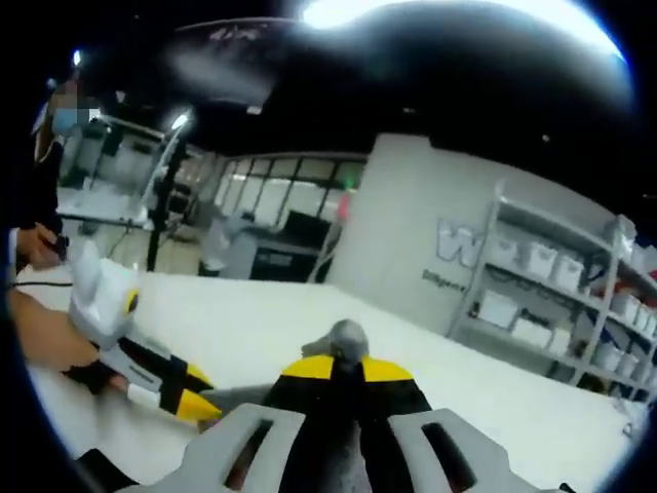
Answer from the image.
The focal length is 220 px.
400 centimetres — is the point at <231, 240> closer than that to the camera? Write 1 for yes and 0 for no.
1
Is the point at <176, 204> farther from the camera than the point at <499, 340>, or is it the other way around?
The point at <176, 204>.
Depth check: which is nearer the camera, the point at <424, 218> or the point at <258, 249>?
The point at <258, 249>.
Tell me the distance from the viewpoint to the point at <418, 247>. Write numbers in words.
Two hundred forty-four centimetres.
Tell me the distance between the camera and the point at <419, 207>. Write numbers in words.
Two hundred forty-eight centimetres.
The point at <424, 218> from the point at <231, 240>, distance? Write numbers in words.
Two hundred eighteen centimetres.
